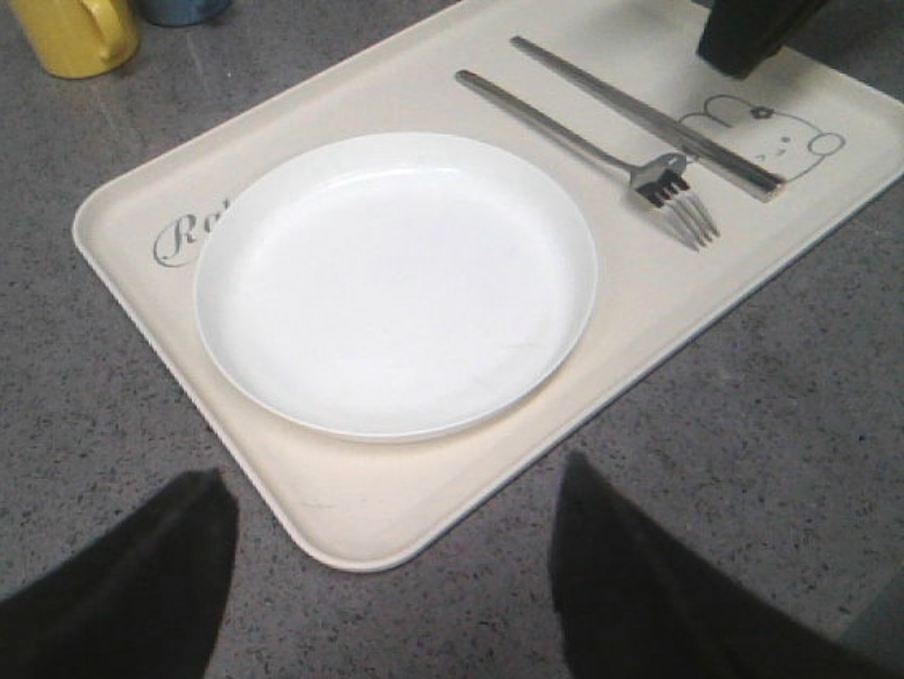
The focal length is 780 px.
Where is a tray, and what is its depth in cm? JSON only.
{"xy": [362, 505], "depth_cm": 31.2}
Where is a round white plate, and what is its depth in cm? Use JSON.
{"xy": [397, 281], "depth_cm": 37.8}
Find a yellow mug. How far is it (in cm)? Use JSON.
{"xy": [80, 39], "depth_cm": 48.7}
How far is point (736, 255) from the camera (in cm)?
37.3
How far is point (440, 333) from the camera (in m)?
0.357
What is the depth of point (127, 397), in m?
0.355
